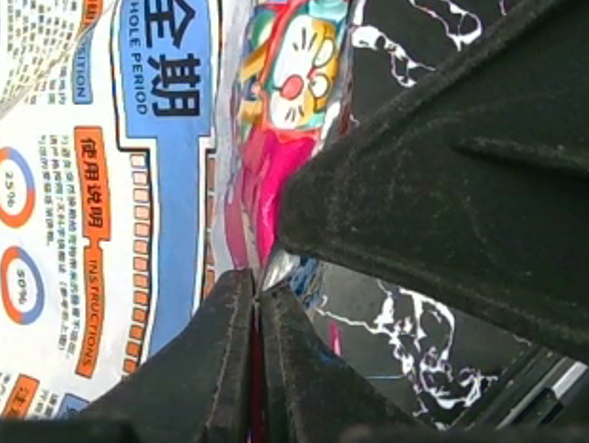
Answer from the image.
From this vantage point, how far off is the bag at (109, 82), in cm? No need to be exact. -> approx. 18 centimetres
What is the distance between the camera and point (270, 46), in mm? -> approx. 147 millimetres
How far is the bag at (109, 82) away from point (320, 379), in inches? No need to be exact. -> approx. 5 inches
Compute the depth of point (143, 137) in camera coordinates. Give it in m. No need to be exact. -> approx. 0.18 metres
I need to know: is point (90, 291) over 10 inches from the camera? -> no
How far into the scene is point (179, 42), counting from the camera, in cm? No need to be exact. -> approx. 17 centimetres
